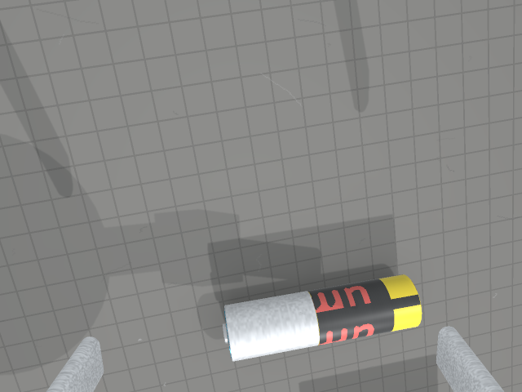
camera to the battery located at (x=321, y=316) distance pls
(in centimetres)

13.6 centimetres

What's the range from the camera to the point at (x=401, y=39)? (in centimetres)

13.6 centimetres

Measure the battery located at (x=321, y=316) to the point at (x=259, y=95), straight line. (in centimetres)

7.4 centimetres

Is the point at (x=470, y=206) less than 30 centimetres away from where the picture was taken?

Yes

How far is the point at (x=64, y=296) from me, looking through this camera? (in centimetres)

14.0 centimetres

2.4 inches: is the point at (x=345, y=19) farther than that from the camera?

Yes

